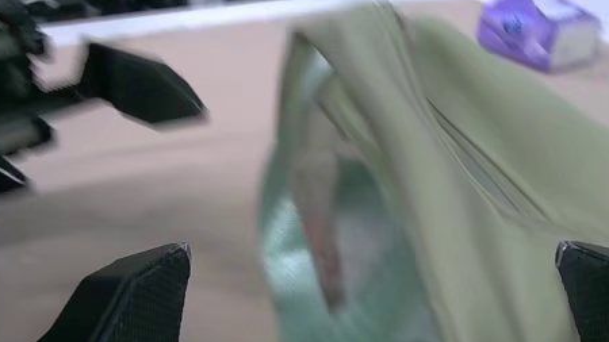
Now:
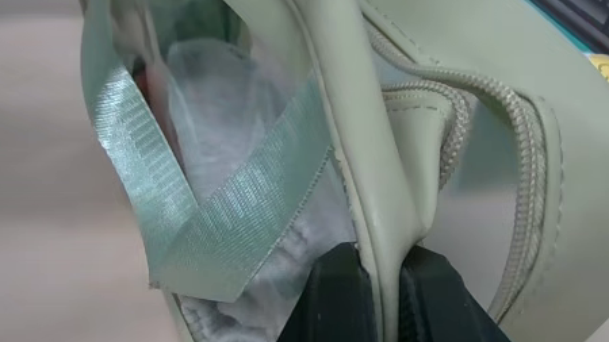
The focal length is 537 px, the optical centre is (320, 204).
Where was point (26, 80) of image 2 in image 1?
[210, 276]
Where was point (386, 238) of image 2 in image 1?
moved
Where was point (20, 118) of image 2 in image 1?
[211, 321]
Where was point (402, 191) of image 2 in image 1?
moved
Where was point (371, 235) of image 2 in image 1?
moved
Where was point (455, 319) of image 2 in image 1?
on the gripper
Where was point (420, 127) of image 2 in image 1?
moved
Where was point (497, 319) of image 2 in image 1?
on the gripper
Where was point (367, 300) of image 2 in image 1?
on the gripper
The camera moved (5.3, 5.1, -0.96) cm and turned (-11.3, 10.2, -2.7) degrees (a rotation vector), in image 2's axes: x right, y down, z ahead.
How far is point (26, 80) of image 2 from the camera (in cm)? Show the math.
Same point in image 1: (210, 276)
Lens distortion: small
Corrected for the turn = (210, 276) rotated by (11.3, -10.2, 2.7) degrees = (105, 163)
Shift in y = 163 - 80 = 83 px
Pixels from centre = 163 - 204 = -41 px
Depth = (focal length × move down - pixels from centre × move ahead) / shift = (537 × 5.1 - (-41) × (-0.96)) / 83 = (2738.7 - 39.36) / 83 = 2699.34 / 83 = 32.5 cm
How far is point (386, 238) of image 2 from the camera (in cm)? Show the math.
Same point in image 1: it moved, so can't triangulate
Estimated depth ≈ 8.1 cm
